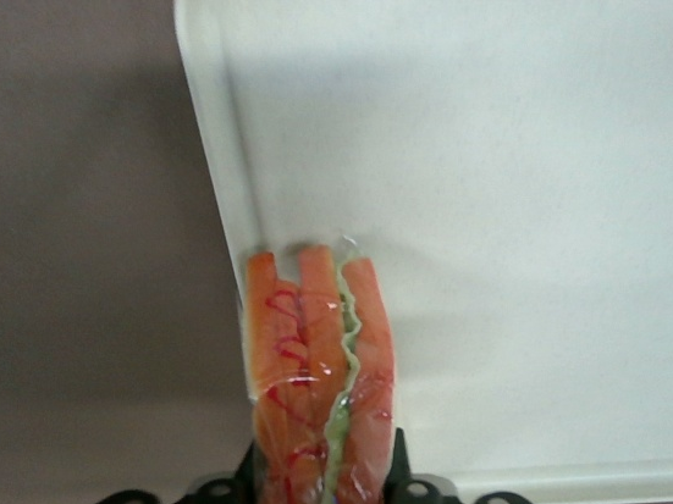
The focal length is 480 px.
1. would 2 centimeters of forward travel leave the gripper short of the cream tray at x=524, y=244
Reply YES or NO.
YES
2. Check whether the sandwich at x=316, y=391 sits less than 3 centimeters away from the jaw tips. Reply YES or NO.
NO
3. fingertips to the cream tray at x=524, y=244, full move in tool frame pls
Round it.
8 centimeters right; 7 centimeters up; 4 centimeters forward.
